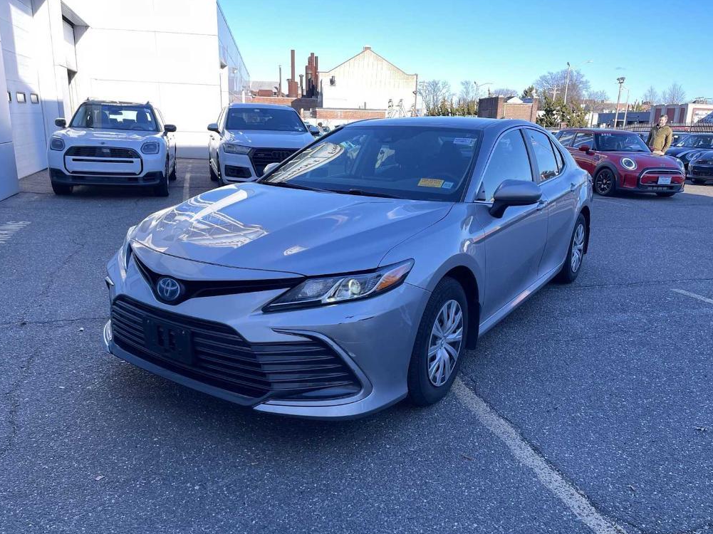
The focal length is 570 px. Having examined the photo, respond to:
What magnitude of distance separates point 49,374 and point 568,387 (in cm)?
315

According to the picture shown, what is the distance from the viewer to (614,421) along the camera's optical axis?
3.15m

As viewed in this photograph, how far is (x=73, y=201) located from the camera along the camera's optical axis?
377 inches

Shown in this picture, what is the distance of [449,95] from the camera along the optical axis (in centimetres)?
7293

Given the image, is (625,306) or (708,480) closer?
(708,480)

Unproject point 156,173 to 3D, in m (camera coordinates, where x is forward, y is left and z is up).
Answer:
(9.80, 3.44, 1.61)

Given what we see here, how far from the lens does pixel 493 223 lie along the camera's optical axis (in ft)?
11.5

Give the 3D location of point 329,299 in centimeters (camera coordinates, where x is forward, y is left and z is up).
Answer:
(253, 12, -14)

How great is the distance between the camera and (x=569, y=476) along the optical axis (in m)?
2.64

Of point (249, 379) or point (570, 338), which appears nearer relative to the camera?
point (249, 379)

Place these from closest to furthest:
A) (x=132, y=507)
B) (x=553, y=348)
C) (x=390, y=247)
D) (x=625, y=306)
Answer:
(x=132, y=507) < (x=390, y=247) < (x=553, y=348) < (x=625, y=306)

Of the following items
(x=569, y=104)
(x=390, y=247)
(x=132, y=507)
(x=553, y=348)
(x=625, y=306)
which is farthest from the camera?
(x=569, y=104)

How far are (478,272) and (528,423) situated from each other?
34.4 inches

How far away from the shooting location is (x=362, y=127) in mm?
4469

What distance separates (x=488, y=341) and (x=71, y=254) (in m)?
4.57

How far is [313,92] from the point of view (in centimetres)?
7841

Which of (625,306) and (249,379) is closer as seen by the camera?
(249,379)

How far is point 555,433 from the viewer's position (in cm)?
300

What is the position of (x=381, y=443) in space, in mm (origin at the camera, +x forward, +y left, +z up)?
(2854, -124, -880)

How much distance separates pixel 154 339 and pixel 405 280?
1231 millimetres

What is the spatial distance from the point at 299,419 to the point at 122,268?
1300 mm

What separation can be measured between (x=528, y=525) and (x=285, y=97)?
77.7 meters

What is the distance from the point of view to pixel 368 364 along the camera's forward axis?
2602 millimetres
